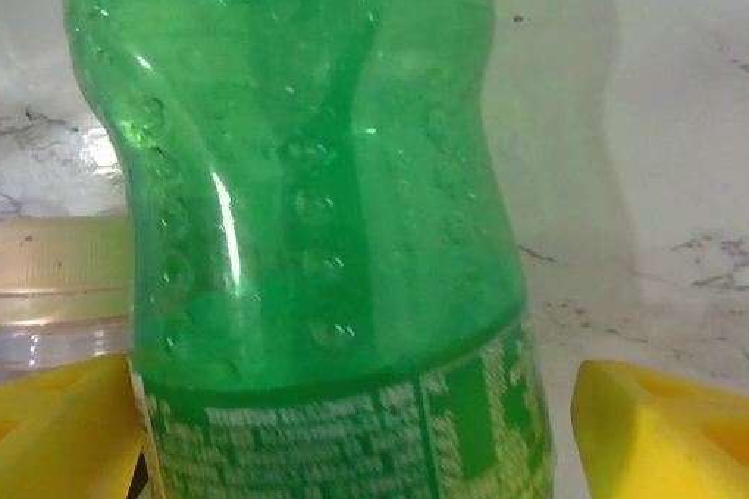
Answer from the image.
1. Which of the green bottle at pixel <279, 27> or the white cap at pixel <55, 270> leaves more empty space between itself and the top of the image? Format: JSON
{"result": "the white cap"}
2. After releasing the white cap at pixel <55, 270>, which way in the camera image should the wrist move to get to the green bottle at pixel <279, 27>, right or left? Format: JSON
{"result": "right"}
3. A point one quarter of the way from the green bottle at pixel <279, 27> toward the white cap at pixel <55, 270> lies on which side of the green bottle at pixel <279, 27>, right or left? Format: JSON
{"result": "left"}
